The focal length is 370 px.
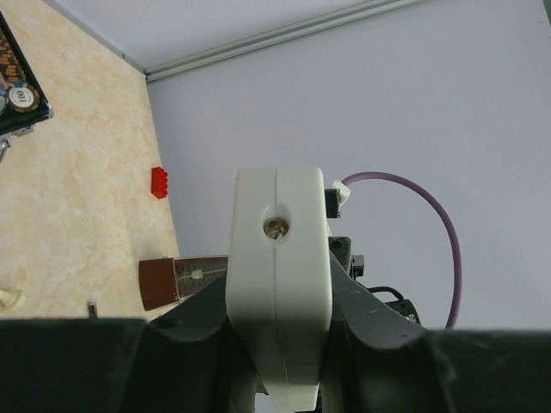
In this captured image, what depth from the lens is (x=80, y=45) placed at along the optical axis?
2.206ft

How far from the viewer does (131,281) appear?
65.9cm

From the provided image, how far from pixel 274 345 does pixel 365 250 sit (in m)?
0.799

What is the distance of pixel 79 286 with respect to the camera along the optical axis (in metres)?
0.536

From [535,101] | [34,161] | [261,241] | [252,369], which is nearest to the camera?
[261,241]

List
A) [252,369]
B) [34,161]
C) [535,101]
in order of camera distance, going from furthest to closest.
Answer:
[535,101] > [34,161] > [252,369]

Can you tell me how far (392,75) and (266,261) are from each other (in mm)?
882

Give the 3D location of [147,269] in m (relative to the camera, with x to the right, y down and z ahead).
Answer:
(-0.234, 0.116, 0.689)

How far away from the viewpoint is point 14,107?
0.476 metres

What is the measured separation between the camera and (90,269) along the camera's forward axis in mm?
565

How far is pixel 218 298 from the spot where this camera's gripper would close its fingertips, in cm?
6.1

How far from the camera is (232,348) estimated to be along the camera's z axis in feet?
0.240

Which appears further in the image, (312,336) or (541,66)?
(541,66)

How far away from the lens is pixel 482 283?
79.8cm

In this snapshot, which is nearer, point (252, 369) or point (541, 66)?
point (252, 369)

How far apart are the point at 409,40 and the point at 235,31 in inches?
15.87

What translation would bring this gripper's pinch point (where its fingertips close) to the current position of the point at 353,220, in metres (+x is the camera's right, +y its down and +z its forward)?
(0.176, 0.014, 0.708)

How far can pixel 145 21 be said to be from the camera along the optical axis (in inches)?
29.85

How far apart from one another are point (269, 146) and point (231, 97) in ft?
0.520

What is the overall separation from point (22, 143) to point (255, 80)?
0.554 metres

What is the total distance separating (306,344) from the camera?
0.081 meters

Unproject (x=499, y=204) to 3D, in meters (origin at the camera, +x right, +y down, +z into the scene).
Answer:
(0.492, -0.005, 0.796)

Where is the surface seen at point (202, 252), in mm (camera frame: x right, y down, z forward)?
(-179, 114, 925)

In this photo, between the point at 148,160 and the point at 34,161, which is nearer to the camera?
the point at 34,161

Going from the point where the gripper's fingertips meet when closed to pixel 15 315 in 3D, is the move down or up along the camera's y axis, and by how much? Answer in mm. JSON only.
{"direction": "down", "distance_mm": 104}

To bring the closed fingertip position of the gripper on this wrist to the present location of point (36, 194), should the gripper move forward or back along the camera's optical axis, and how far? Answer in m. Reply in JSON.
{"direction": "forward", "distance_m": 0.349}
